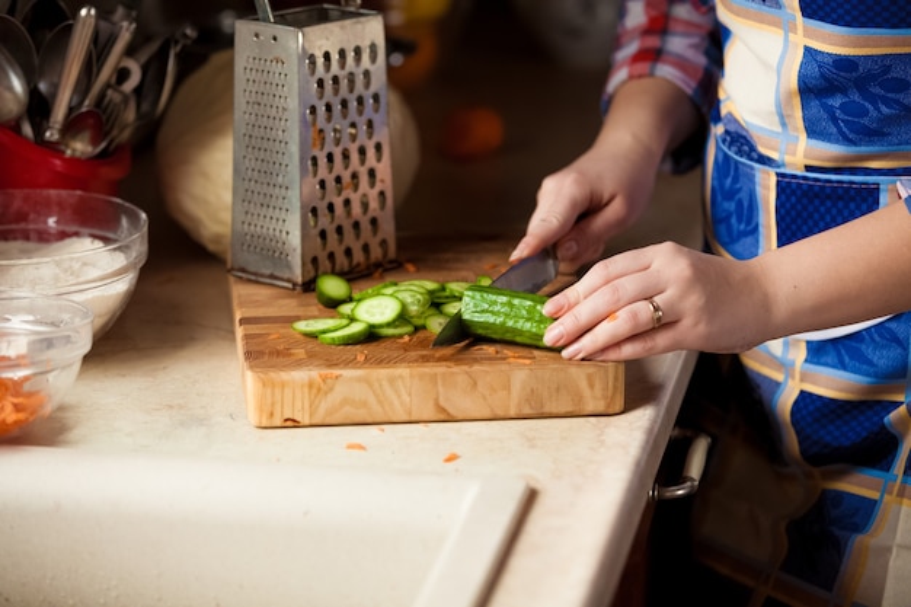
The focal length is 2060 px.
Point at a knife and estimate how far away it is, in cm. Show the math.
Location: (511, 281)
Edge pixels: (431, 345), (555, 255)
Apparent span = sqrt((555 - 431)**2 + (345 - 255)**2) = 153 px
Real span ~ 11.7 cm
Depth = focal length * real span / apparent span = 2060 * 11.7 / 153 = 157.5 cm
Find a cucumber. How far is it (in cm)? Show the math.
Location: (505, 315)
Edge pixels: (462, 304), (549, 325)
Apparent span = sqrt((549 - 462)**2 + (325 - 304)**2) = 89 px
Real span ~ 6.3 cm
Depth = focal length * real span / apparent span = 2060 * 6.3 / 89 = 145.8 cm
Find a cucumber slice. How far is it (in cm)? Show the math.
Location: (319, 325)
Edge pixels: (291, 328), (349, 322)
Apparent span = sqrt((349 - 291)**2 + (328 - 322)**2) = 58 px
Real span ~ 4.2 cm
Depth = focal length * real span / apparent span = 2060 * 4.2 / 58 = 149.2 cm
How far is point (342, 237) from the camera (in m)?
1.612
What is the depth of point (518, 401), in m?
1.417
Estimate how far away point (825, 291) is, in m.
1.399
